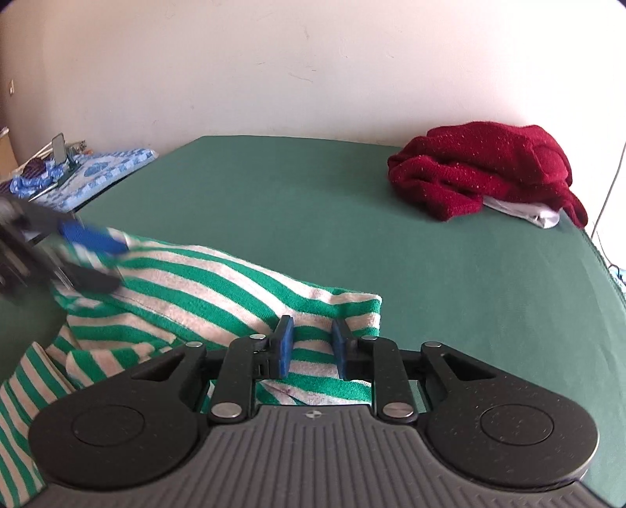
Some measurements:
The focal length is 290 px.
Which one's further back, the point at (175,259) or the point at (436,40)?
Answer: the point at (436,40)
i need the depth for the point at (263,160)
[meters]
Answer: ~0.453 m
Quick one: depth of the point at (417,457) in meters?
Answer: ~0.040 m
what's the real distance the point at (417,457) to the point at (436,40)
[meters]
Answer: ~0.562 m
How far is the point at (420,264) from where the picture was taken in meters?
Answer: ~0.247 m
Find the depth of the point at (474,100). [meters]
Answer: ~0.414 m
depth of the point at (303,148)
[meters]
Answer: ~0.502 m
